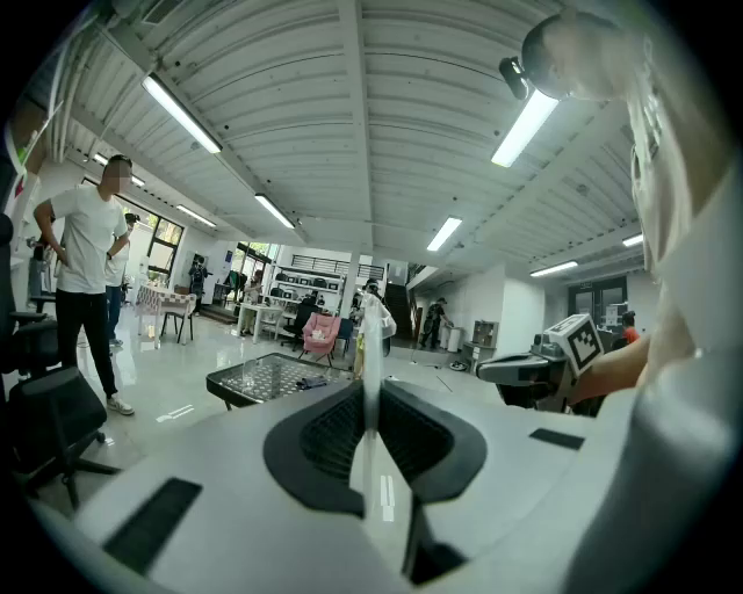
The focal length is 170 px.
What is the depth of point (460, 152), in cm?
149.2
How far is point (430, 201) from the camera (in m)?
2.47
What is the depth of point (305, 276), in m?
4.46
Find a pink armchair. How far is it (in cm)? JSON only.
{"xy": [329, 325], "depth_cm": 350.7}
